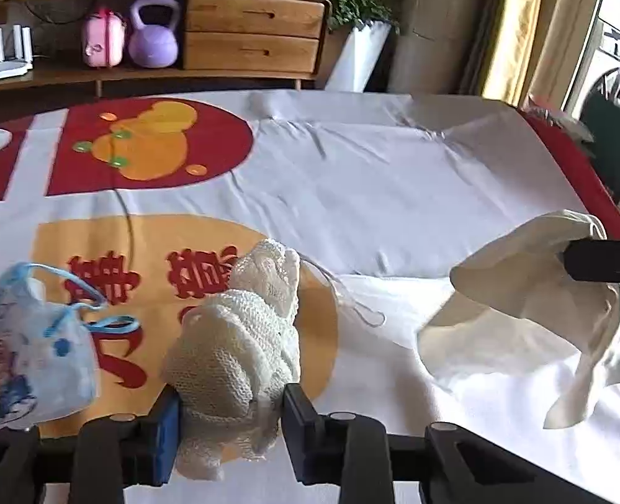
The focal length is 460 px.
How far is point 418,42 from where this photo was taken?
1754mm

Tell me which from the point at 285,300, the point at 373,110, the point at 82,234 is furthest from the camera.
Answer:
the point at 373,110

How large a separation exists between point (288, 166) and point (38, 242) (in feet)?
0.832

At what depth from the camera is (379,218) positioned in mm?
428

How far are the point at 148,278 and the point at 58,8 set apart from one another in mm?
1747

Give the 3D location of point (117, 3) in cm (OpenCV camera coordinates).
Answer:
(-64.7, -91.2, 139.6)

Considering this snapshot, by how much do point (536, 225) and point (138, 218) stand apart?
11.56 inches

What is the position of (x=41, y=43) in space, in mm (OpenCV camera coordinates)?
(-1018, -858, 1488)

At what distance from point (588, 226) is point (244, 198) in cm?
29.4

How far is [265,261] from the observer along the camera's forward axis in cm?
17.4

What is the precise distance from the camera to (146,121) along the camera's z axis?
0.492 meters

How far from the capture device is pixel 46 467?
7.3 centimetres

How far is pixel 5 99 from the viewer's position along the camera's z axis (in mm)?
1510

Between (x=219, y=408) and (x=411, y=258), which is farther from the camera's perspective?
(x=411, y=258)

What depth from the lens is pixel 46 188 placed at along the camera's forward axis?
36.8cm

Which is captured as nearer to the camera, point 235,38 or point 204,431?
point 204,431

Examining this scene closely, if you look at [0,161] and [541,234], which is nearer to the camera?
[541,234]

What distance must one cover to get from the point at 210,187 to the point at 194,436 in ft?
1.004

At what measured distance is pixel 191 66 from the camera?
1542 mm

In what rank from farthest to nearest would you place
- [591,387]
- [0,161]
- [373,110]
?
[373,110] > [0,161] > [591,387]

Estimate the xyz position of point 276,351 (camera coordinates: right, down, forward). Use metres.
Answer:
(-0.010, 0.031, 0.145)

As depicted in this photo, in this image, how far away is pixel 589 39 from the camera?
1.481m

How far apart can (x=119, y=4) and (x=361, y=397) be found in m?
1.643
